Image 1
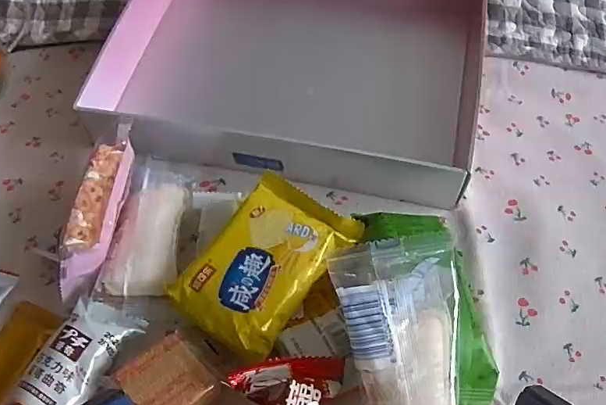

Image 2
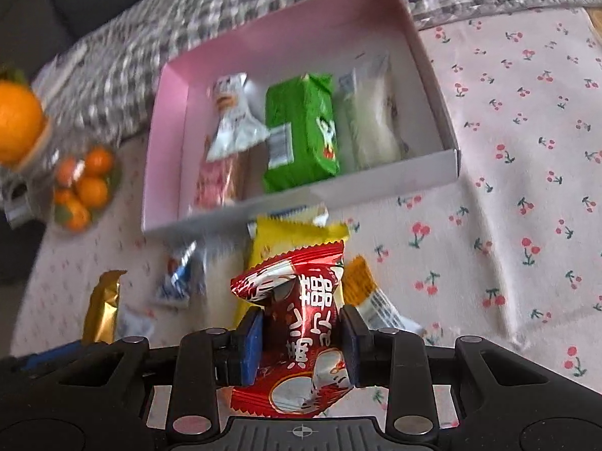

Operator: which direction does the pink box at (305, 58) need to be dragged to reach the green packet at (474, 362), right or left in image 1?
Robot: right
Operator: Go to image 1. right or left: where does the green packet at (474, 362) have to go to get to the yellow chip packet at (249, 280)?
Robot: left
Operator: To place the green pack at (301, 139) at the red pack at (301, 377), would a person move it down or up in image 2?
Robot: down
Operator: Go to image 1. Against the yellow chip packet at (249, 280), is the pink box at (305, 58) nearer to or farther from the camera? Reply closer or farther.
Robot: farther
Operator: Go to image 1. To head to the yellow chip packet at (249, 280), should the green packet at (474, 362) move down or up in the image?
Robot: up
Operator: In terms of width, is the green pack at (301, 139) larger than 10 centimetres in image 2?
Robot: no
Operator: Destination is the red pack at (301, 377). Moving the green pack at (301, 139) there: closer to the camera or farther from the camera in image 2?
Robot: closer
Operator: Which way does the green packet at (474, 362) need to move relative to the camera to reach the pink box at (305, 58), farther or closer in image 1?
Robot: farther
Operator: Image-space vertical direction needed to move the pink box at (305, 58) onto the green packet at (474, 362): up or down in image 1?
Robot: down
